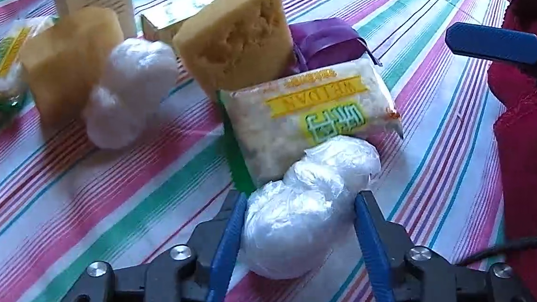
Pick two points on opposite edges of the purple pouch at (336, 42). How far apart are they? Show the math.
Physical span ≈ 5.1 cm
Edge pixels: (294, 47), (365, 40)
Apparent span = √((365 - 294)² + (47 - 40)²) = 71 px
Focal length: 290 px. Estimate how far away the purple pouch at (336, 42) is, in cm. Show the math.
Distance = focal length × physical span / apparent span = 290 × 5.1 / 71 = 20.8 cm
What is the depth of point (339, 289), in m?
0.13
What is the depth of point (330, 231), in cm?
10.9
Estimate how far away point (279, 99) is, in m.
0.15
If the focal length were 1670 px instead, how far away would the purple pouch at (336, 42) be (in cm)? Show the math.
Distance = focal length × physical span / apparent span = 1670 × 5.1 / 71 = 120.0 cm
